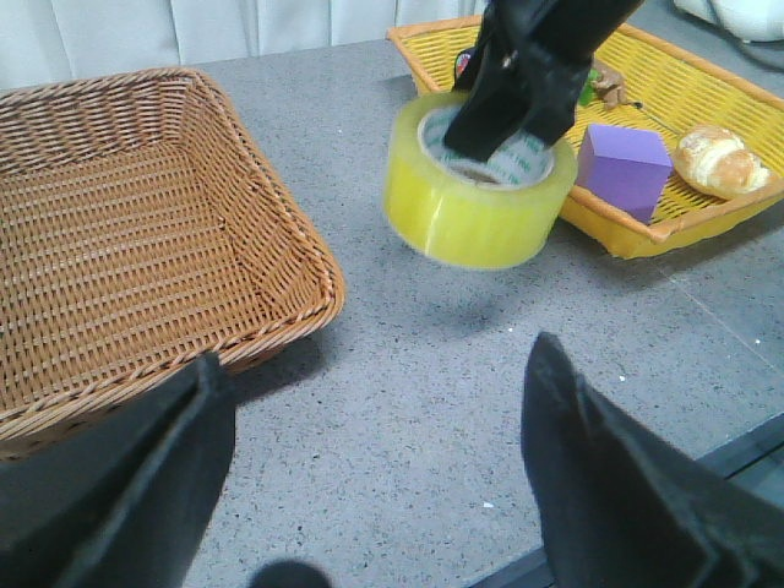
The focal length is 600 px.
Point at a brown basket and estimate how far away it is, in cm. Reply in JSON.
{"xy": [159, 248], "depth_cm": 45.4}
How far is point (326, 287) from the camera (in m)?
0.362
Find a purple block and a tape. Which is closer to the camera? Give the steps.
Purple block: at (625, 162), depth ≈ 47.1 cm
Tape: at (467, 213), depth ≈ 31.9 cm
Depths: 31.9 < 47.1
Closer: tape
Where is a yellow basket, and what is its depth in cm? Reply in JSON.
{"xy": [681, 88], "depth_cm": 64.7}
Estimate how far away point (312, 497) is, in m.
0.335
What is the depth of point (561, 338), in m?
0.433
